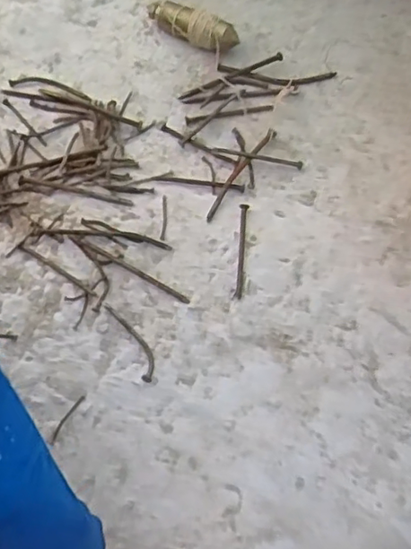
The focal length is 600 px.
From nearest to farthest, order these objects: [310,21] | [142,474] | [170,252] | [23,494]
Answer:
1. [23,494]
2. [142,474]
3. [170,252]
4. [310,21]

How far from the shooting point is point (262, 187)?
479mm

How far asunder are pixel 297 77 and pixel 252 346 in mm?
235

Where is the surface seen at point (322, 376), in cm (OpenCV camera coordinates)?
(8.6, 7.4, 43.4)

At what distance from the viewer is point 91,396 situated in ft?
1.414

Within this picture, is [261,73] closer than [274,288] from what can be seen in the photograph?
No

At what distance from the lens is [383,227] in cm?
46.3

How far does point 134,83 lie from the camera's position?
50.4 cm

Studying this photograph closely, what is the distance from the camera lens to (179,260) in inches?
18.21

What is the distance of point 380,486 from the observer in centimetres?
41.0

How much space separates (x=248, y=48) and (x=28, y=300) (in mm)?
282

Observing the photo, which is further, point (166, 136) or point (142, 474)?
point (166, 136)

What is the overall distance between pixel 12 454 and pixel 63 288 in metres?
0.176

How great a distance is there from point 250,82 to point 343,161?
0.105 m

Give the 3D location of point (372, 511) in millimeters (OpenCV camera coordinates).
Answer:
(114, 161, 405)

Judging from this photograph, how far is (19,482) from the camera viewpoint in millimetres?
296

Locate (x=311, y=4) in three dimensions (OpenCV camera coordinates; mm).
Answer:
(95, -243, 522)

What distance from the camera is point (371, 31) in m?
0.513

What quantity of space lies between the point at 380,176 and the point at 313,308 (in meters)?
0.125

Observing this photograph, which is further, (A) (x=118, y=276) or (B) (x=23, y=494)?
(A) (x=118, y=276)

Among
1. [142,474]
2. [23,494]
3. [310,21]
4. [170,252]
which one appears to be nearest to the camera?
[23,494]

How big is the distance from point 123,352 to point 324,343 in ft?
0.485

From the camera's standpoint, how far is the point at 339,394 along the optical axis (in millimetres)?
429
